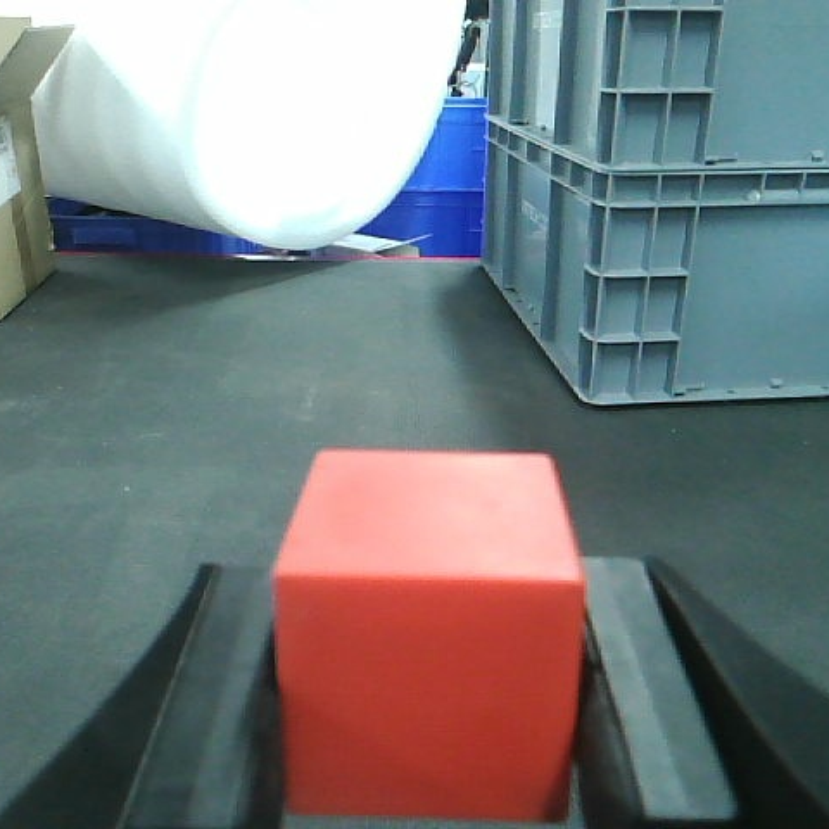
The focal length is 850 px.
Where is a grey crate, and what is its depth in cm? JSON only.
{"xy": [705, 284], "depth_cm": 85.1}
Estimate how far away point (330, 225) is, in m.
1.332
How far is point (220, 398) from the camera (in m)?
0.900
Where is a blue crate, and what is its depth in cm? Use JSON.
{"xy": [444, 216], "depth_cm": 169.5}
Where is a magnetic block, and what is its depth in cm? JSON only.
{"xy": [429, 579], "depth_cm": 8.5}
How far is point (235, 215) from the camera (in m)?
1.191
